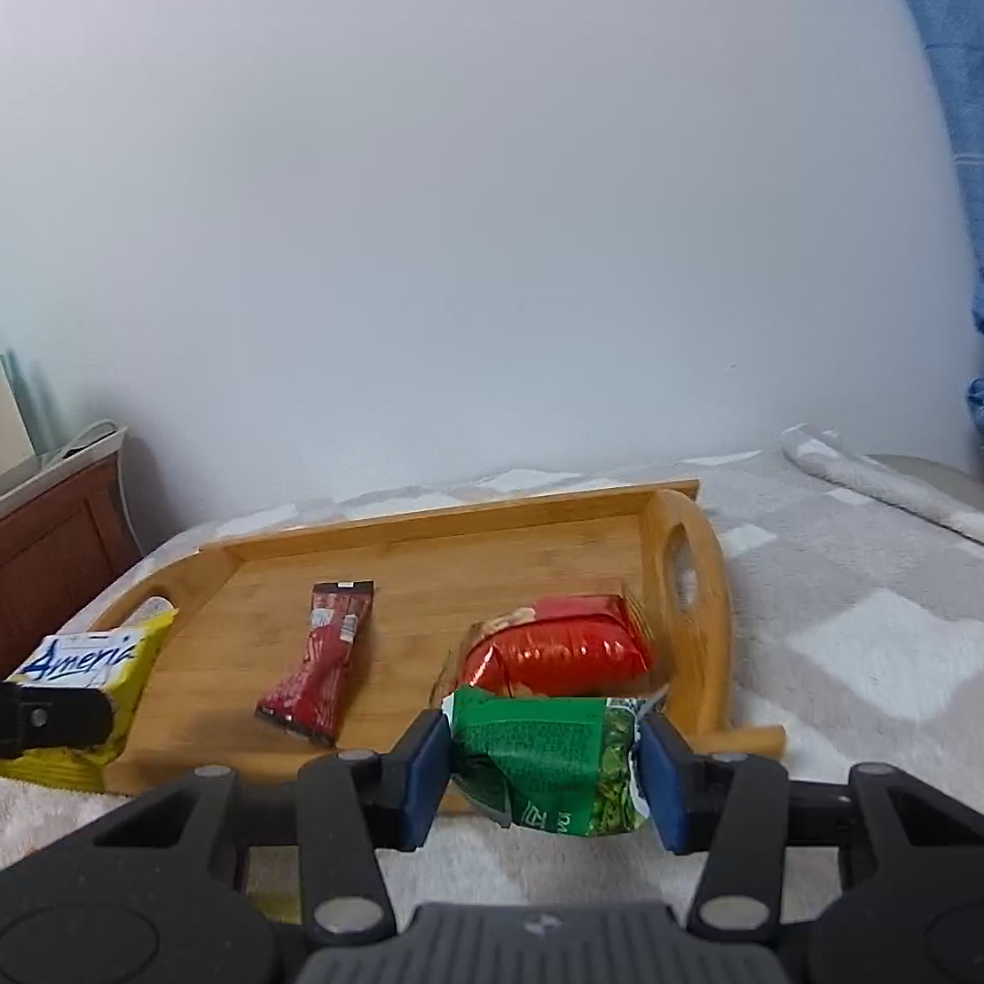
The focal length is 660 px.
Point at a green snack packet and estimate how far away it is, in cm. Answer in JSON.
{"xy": [539, 762], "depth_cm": 13.0}
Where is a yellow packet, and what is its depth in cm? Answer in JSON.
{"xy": [115, 658], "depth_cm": 20.7}
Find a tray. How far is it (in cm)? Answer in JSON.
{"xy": [445, 570], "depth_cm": 40.2}
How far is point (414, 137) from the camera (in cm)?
52.7
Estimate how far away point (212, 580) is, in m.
0.441
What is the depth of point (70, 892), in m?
0.049
